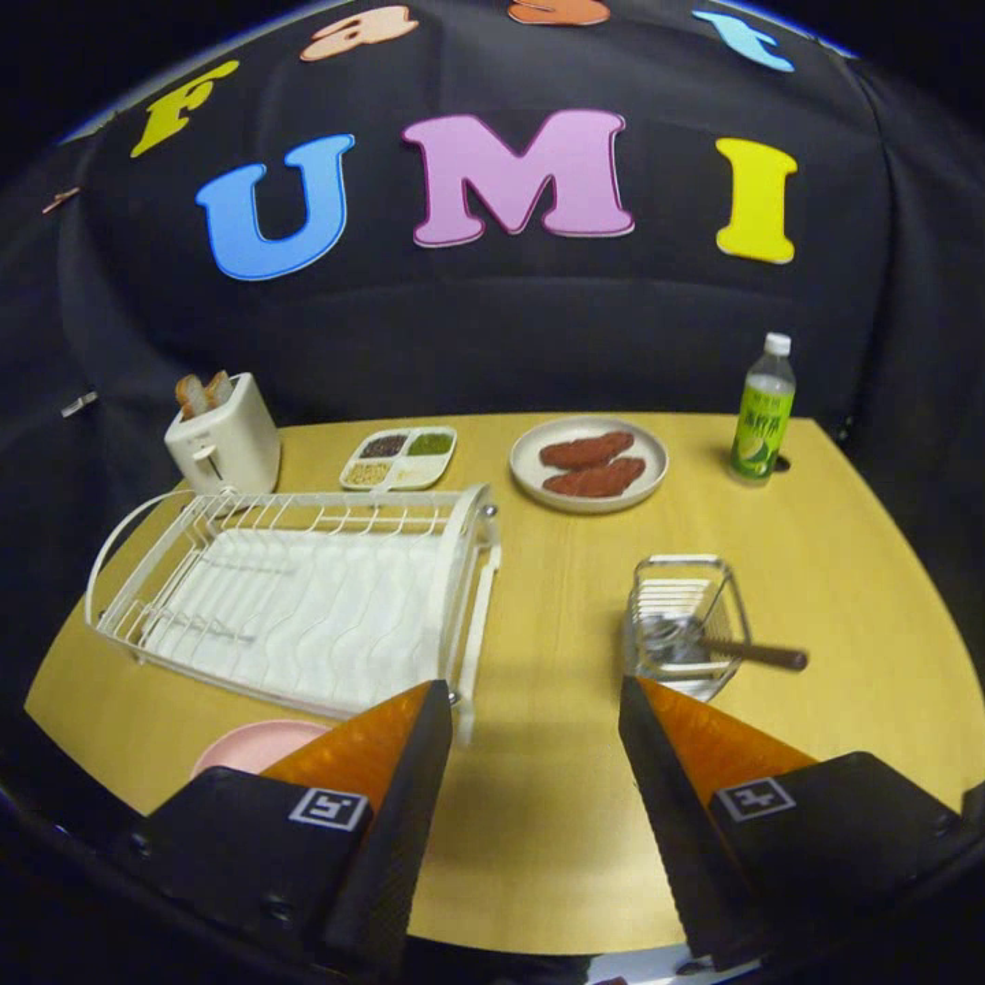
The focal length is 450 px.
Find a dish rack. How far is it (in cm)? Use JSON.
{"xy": [300, 597], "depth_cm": 40.6}
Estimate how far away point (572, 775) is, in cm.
26.7
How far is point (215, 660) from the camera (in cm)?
33.6
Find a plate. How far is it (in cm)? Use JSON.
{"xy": [568, 428], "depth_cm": 63.4}
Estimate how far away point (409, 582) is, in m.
0.42
